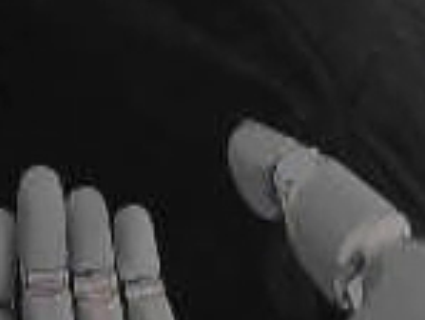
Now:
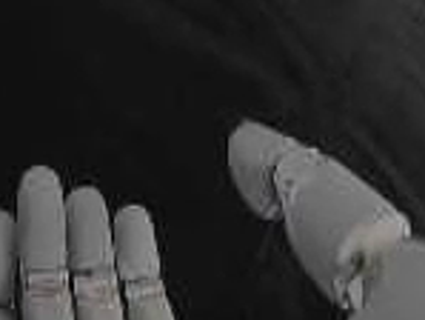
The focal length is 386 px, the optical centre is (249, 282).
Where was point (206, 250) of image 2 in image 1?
[225, 260]
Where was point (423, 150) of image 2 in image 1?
out of view
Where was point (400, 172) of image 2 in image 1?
[412, 175]
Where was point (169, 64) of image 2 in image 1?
[184, 75]
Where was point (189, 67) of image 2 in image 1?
[203, 77]
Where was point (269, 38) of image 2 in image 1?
[281, 46]
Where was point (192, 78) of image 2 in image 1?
[206, 89]
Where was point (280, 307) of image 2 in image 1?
[298, 314]
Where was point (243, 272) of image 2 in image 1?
[262, 281]
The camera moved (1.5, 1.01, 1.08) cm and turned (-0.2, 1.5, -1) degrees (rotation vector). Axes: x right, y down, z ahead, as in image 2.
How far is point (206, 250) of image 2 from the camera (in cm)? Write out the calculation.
Same point in image 1: (225, 260)
Lens distortion: too large to triangulate
Depth by eye ~ 67.7 cm
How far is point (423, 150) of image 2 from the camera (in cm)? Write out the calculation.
Same point in image 1: out of view, so can't triangulate
Depth by eye ~ 126.0 cm
